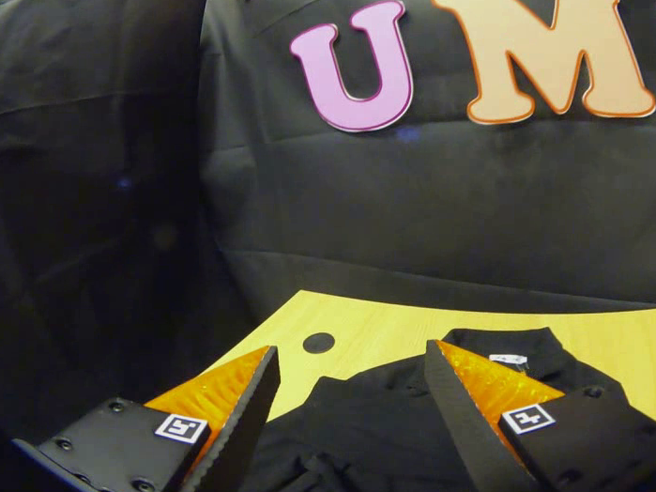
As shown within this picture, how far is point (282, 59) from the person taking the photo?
0.657 m

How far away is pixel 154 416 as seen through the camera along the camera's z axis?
7.0 centimetres

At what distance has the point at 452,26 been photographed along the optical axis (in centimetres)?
38.2

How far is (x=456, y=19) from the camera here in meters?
0.370

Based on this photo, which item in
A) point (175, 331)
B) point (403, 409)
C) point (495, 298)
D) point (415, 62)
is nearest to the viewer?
point (403, 409)

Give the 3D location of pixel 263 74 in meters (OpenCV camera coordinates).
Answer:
(-0.182, -0.526, 0.712)

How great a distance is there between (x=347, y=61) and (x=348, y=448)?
0.745m

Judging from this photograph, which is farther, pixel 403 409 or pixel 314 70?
pixel 314 70

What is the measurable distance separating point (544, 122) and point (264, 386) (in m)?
0.543

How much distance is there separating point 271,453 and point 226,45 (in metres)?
1.119

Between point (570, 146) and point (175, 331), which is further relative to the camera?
point (175, 331)

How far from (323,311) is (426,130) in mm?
422

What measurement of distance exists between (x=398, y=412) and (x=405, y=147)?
51.4cm

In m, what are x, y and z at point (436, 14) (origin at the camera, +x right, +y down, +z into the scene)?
(0.191, -0.477, 0.385)

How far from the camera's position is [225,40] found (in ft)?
2.446

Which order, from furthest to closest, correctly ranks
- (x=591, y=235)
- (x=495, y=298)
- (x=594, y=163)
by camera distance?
(x=495, y=298) → (x=591, y=235) → (x=594, y=163)

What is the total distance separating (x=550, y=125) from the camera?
0.370 meters

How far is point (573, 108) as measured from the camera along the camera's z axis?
33.0 cm

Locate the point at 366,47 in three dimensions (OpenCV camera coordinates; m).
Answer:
(0.073, -0.461, 0.510)

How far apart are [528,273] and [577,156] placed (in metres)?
0.262

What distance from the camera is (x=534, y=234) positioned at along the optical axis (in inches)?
18.22

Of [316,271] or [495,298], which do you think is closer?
[495,298]

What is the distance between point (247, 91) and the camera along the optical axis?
2.524ft
